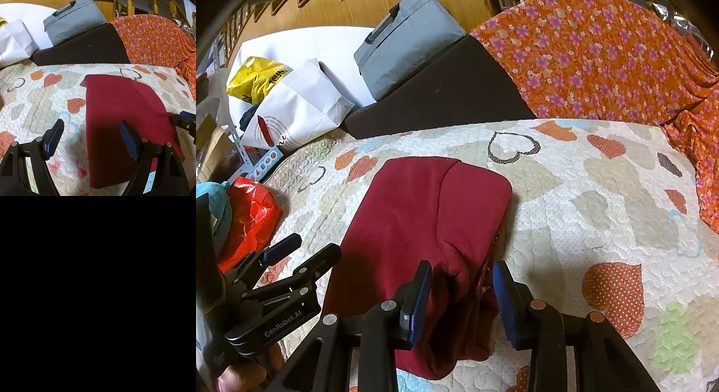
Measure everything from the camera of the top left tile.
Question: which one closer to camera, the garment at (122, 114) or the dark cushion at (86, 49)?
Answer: The garment

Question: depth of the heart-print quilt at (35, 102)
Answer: 10.2 inches

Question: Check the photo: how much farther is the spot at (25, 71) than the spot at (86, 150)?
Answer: 10.0 inches

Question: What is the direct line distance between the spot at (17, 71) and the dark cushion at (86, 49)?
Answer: 17.6 inches

